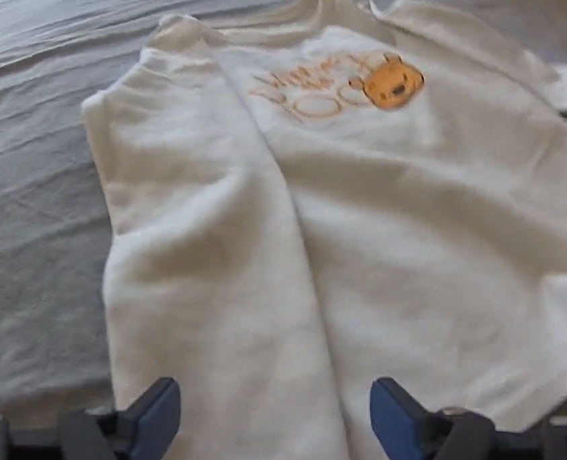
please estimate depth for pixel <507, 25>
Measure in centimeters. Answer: It's 53.6 centimeters away.
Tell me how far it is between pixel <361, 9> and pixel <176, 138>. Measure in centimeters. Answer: About 29.8 centimeters apart.
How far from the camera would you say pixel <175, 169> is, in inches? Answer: I'd say 11.8 inches.
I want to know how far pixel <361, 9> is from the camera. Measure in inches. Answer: Roughly 19.8 inches.
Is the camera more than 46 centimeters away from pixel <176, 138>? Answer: Nope
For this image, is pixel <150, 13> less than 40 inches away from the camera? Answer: Yep
